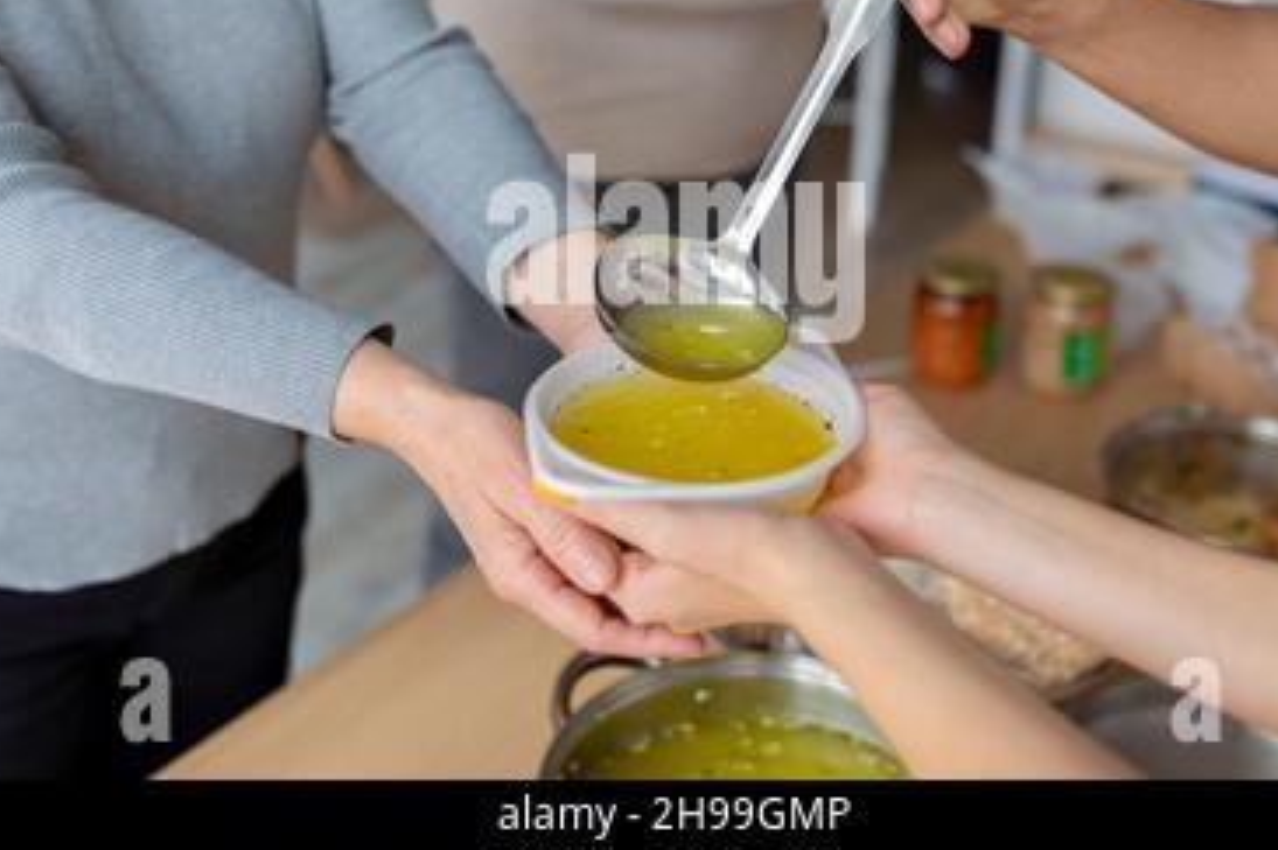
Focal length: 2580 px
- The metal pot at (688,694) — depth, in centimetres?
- Somewhere near 129.3 cm.
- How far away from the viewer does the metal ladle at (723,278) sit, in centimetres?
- It's roughly 127.1 cm from the lens.
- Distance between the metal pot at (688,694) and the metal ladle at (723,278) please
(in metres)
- It comes to 0.211 m.
